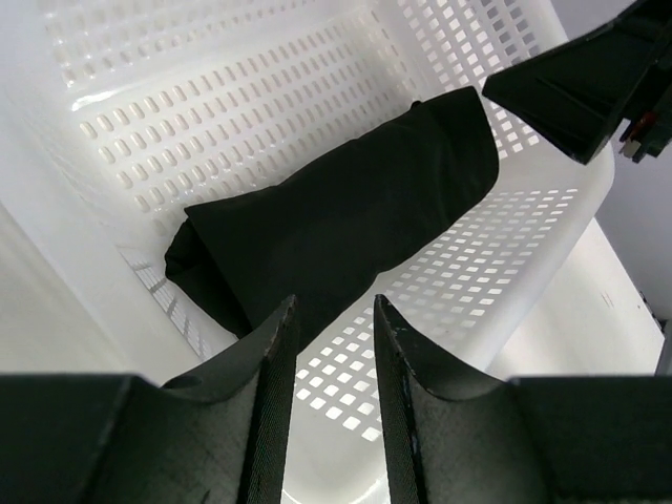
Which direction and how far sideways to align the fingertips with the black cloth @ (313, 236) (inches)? 0.5 in left
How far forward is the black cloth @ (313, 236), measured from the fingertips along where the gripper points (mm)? 82 mm
